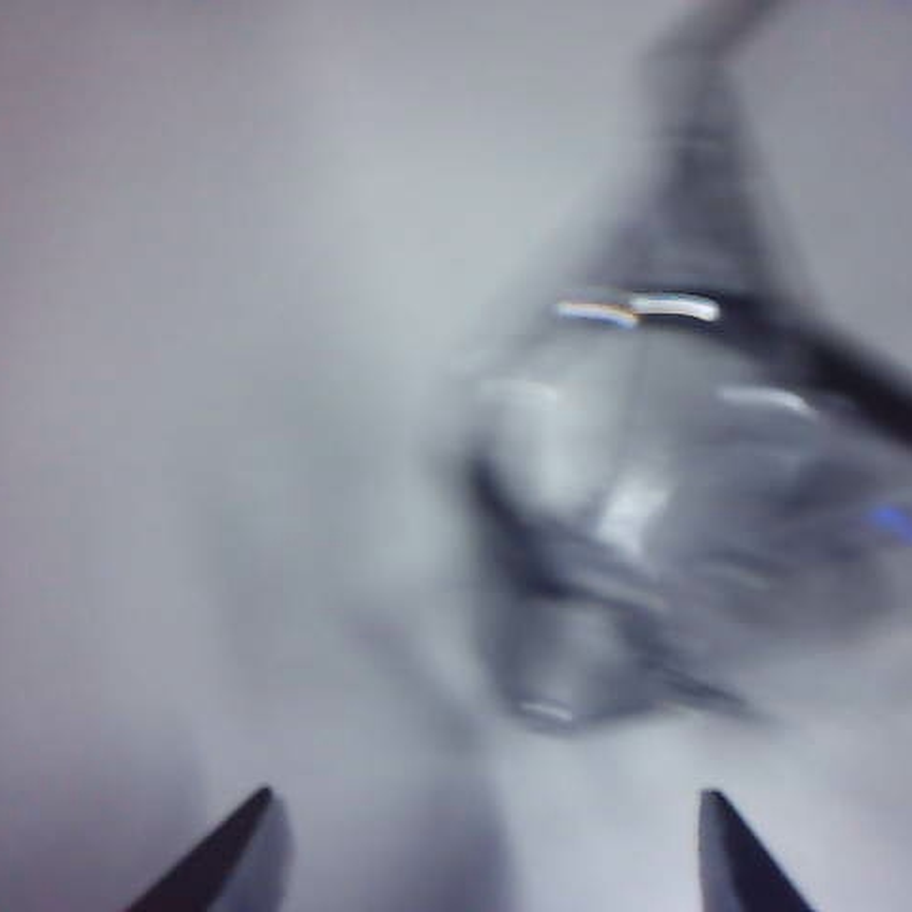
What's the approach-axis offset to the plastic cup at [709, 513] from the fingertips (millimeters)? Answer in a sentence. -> Moving straight along its axis, the tool tip reaches the level of the plastic cup at [709, 513] after 87 millimeters.
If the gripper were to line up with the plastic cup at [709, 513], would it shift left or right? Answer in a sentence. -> To bring the tool in line with the plastic cup at [709, 513], nudge it right.
